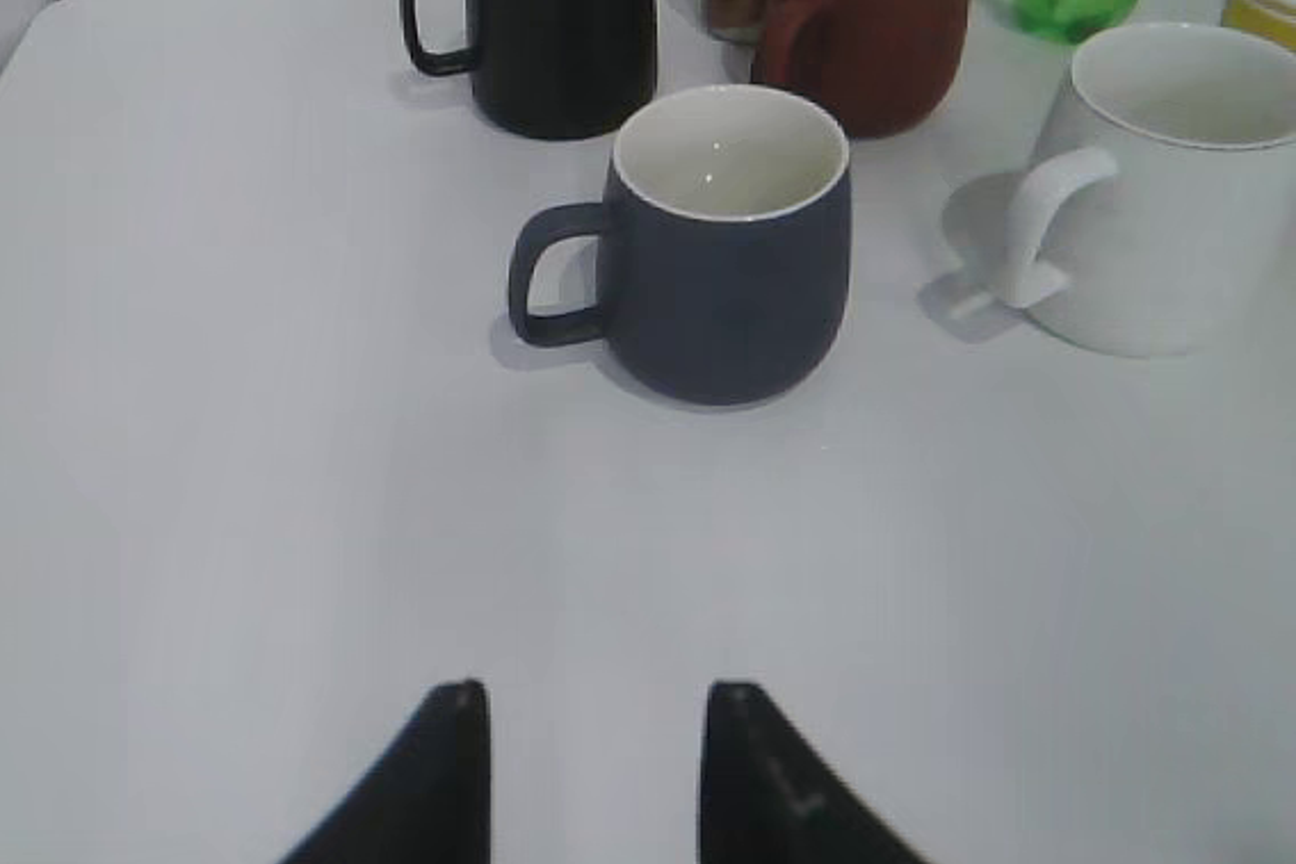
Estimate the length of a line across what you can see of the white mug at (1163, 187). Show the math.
Real size ~ 12.2 cm
Edges: (1093, 348), (1232, 30)
Size in the image = sqrt((1232 - 1093)**2 + (348 - 30)**2) = 347 px
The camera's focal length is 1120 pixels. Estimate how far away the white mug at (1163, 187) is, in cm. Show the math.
Depth = focal length * real size / size in the image = 1120 * 12.2 / 347 = 39.4 cm
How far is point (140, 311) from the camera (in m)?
0.448
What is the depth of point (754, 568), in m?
0.350
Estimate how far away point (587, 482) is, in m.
0.376
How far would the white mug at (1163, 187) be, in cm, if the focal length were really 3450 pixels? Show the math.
Depth = focal length * real size / size in the image = 3450 * 12.2 / 347 = 121.3 cm
